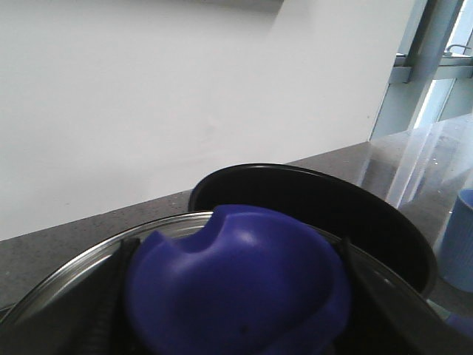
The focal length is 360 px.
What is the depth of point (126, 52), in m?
0.380
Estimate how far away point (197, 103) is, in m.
0.471
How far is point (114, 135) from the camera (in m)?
0.415
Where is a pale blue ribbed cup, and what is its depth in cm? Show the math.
Location: (455, 253)
Opposite edges: (455, 201), (455, 287)
Size in the image = 287 − 201 = 86 px
Actual size ≈ 10.0 cm
Distance = focal length × actual size ÷ size in the image = 360 × 10.0 ÷ 86 = 41.9 cm
